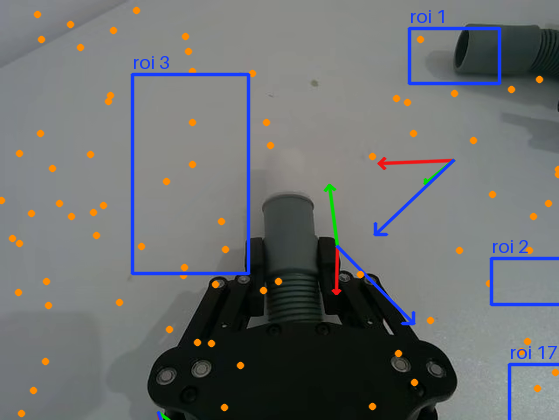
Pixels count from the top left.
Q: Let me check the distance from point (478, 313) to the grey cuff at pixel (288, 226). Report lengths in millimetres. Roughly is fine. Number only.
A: 98
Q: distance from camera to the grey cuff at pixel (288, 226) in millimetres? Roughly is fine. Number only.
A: 151
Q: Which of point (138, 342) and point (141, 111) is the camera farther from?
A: point (141, 111)
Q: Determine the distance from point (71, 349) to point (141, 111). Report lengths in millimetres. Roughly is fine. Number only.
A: 134
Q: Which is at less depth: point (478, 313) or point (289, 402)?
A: point (289, 402)
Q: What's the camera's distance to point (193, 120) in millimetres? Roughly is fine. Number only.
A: 205
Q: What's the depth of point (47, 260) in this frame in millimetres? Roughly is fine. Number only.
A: 159
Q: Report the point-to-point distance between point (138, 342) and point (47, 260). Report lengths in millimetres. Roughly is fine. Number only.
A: 59
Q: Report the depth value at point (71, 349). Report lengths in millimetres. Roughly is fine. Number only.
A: 143
